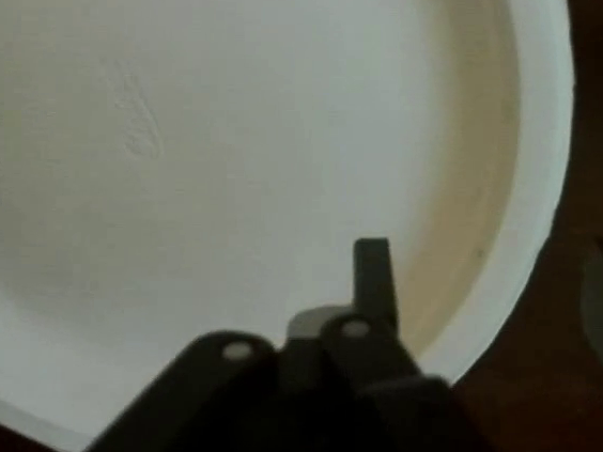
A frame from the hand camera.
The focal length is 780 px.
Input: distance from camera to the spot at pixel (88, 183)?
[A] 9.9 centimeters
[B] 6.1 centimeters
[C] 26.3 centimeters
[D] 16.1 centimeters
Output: [C] 26.3 centimeters
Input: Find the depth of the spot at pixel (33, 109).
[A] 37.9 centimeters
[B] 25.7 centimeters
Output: [B] 25.7 centimeters
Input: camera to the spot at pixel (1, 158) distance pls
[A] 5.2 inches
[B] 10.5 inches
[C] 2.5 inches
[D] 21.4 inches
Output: [B] 10.5 inches
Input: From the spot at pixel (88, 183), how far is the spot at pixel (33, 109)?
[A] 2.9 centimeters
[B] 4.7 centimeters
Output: [A] 2.9 centimeters
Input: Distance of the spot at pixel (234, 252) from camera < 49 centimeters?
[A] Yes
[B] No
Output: [A] Yes
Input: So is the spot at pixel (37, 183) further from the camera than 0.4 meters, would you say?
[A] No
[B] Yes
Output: [A] No
